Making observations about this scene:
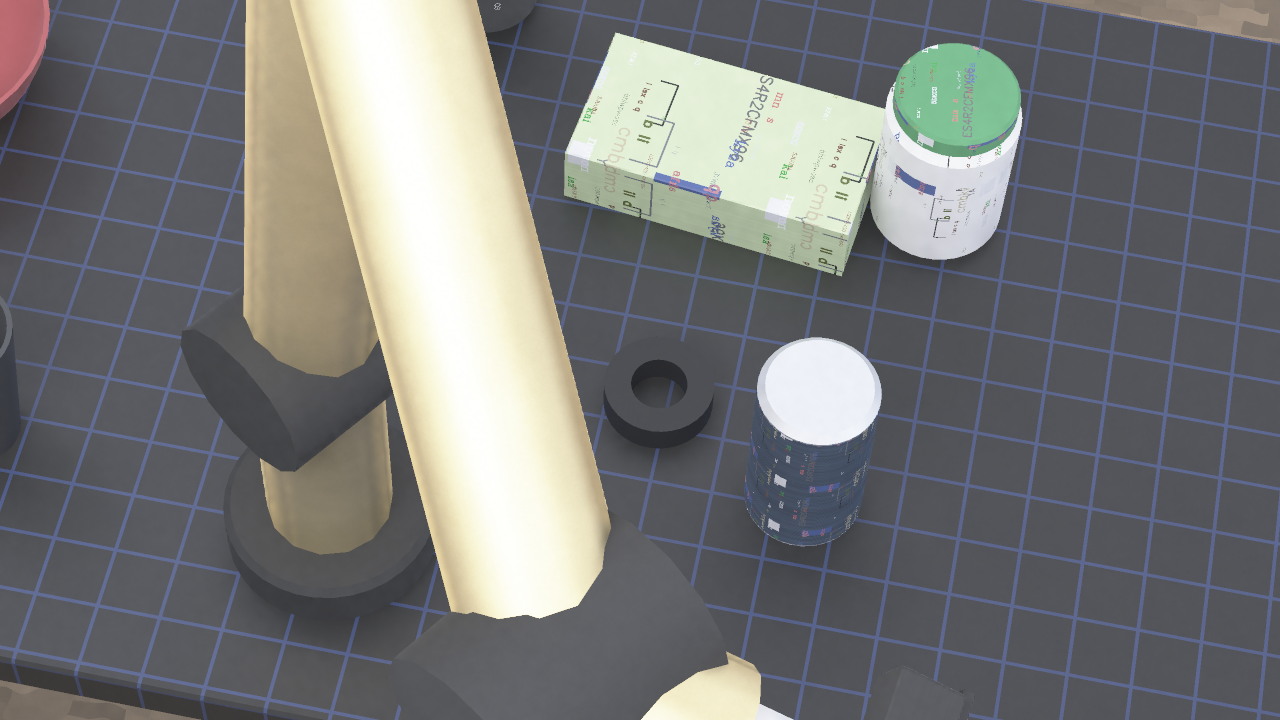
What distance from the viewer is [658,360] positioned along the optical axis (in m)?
1.74

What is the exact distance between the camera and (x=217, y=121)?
1837 millimetres

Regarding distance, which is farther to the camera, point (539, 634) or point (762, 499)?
point (762, 499)

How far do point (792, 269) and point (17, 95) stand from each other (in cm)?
46.3

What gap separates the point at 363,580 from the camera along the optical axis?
1642 millimetres

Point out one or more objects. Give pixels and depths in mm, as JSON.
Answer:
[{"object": "jar", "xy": [946, 151], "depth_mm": 1708}]

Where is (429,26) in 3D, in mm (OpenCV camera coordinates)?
(-77, -122, 1117)

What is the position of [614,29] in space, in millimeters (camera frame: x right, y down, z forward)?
(-16, -203, 1883)

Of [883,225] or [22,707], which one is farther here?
[22,707]

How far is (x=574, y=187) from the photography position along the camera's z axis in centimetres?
180.6

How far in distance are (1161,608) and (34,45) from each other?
2.417 ft

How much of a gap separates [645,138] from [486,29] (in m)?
0.15

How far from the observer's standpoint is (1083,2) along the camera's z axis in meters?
2.72

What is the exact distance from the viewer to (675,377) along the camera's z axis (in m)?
1.75

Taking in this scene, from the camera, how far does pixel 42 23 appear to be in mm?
1808

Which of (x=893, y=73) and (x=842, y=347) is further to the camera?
(x=893, y=73)

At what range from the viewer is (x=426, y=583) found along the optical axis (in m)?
1.68

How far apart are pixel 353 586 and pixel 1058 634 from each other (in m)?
0.39
